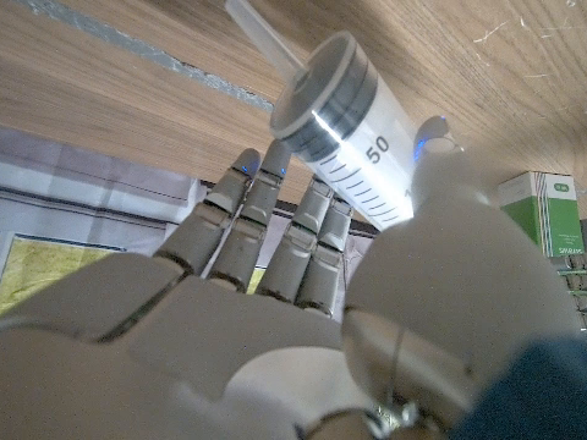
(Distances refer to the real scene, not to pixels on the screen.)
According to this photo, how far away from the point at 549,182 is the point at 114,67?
0.54 meters

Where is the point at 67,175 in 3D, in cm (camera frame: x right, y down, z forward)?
(-31.3, -5.7, 40.6)

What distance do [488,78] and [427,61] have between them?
61mm

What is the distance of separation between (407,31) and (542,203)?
1.097 ft

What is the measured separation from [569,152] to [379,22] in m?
0.32

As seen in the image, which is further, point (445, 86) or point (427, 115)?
point (427, 115)

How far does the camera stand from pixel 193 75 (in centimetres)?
25.6

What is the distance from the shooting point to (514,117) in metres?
0.27

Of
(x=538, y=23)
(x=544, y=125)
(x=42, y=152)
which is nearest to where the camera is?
(x=538, y=23)

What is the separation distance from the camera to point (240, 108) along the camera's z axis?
0.970ft

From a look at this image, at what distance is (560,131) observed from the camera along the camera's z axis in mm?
285

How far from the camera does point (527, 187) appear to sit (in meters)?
0.38

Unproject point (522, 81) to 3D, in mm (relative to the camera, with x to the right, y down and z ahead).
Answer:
(198, -110, 227)

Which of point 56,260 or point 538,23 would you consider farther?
point 56,260

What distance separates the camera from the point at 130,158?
438 millimetres

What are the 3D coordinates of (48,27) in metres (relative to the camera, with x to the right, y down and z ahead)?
(-0.183, -0.133, 0.223)

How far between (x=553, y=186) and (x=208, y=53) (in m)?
0.47

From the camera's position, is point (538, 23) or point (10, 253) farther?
point (10, 253)

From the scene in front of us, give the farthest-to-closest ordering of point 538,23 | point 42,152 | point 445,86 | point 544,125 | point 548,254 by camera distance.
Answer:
point 42,152, point 548,254, point 544,125, point 445,86, point 538,23

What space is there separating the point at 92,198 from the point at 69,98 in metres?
0.15

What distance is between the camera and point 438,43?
0.661 ft

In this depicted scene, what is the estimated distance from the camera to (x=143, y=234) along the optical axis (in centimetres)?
43.7

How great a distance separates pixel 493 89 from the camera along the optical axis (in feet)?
0.78
